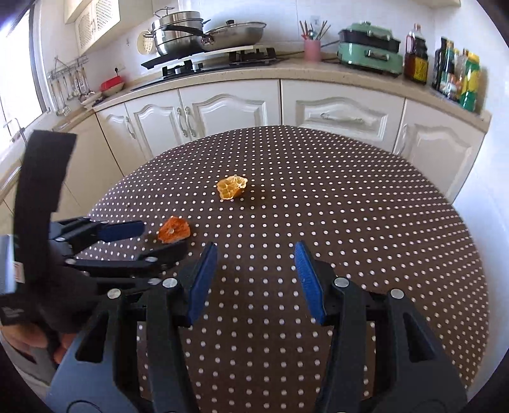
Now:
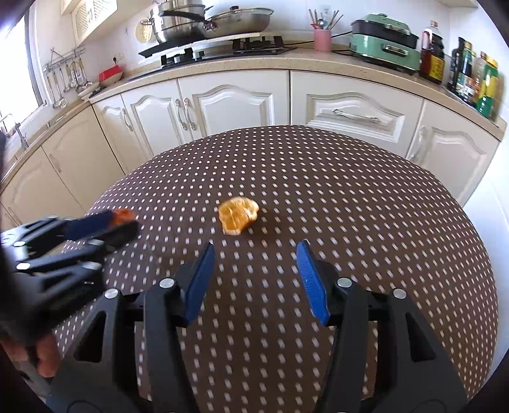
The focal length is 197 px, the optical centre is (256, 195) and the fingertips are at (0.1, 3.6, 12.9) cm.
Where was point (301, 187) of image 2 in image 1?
[295, 183]
